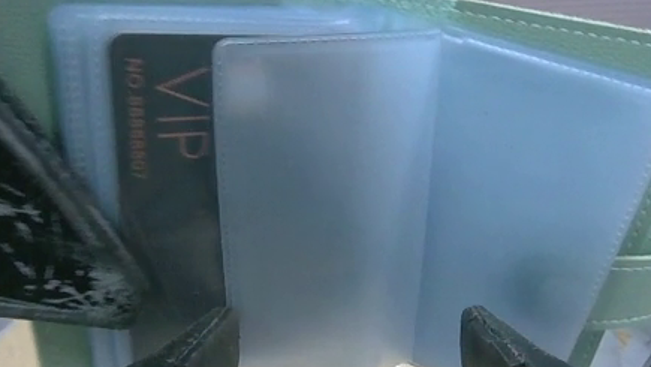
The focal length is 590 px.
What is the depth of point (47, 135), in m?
0.107
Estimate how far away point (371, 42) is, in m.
0.121
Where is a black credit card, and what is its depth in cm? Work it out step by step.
Location: (160, 72)
Endpoints: (118, 195), (215, 194)
Apparent size = √((215 - 118)² + (195 - 194)²) = 97 px
Actual size ≈ 1.9 cm
Distance from the camera = focal length × actual size / apparent size = 590 × 1.9 / 97 = 11.6 cm
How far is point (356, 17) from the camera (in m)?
0.127
